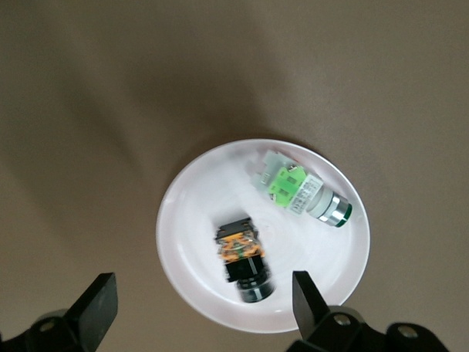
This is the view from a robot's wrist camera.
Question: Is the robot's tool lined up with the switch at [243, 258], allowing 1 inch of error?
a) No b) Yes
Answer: a

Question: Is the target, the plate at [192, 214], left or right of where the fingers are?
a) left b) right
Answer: a

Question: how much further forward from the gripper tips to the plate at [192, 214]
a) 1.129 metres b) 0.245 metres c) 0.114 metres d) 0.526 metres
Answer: c

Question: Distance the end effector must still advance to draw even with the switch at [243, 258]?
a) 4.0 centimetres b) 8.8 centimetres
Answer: b

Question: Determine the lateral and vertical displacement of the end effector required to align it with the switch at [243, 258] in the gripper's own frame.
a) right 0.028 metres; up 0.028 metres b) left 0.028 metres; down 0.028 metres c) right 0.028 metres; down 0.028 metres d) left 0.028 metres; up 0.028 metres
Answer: c

